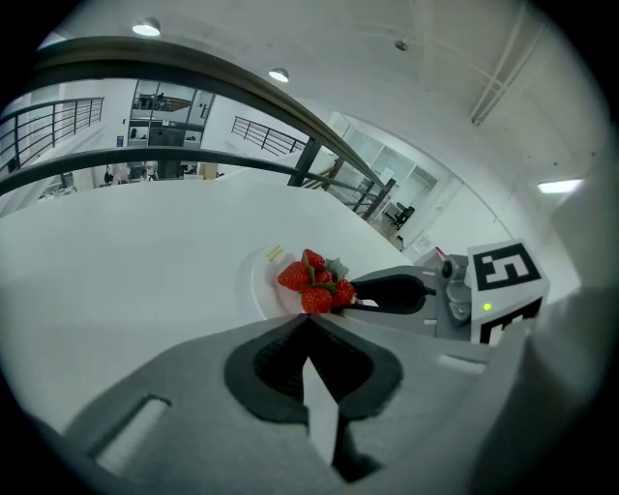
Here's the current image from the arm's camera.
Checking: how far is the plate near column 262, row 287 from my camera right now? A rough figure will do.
roughly 15 cm
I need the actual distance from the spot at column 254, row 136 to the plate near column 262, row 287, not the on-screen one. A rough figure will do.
roughly 656 cm
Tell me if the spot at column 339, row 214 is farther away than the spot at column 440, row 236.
no
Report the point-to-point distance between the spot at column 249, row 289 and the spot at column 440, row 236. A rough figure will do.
roughly 377 cm
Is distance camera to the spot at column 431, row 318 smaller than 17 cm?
yes
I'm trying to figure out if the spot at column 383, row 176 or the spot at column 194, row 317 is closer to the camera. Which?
the spot at column 194, row 317
